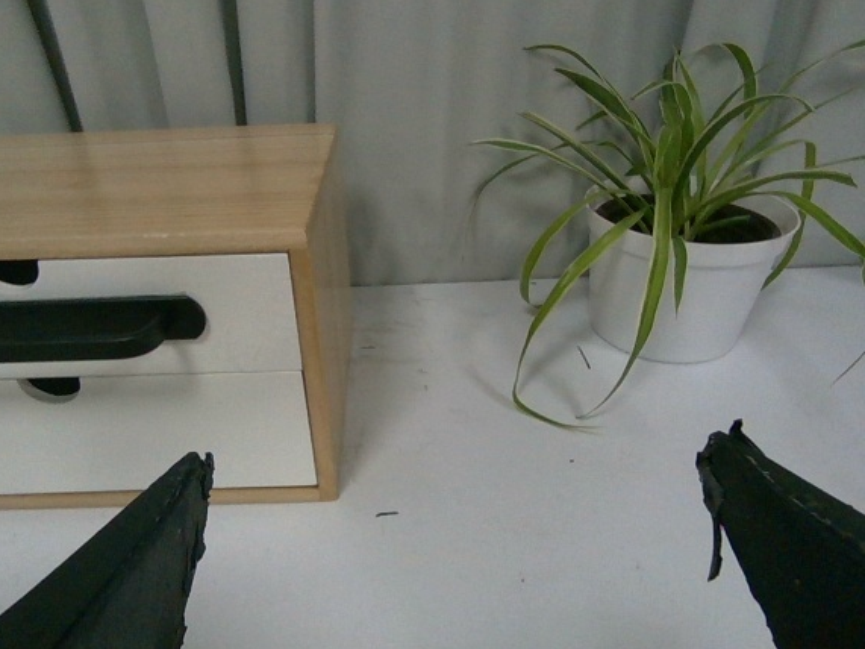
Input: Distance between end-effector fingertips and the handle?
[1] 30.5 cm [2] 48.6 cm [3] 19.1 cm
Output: 1
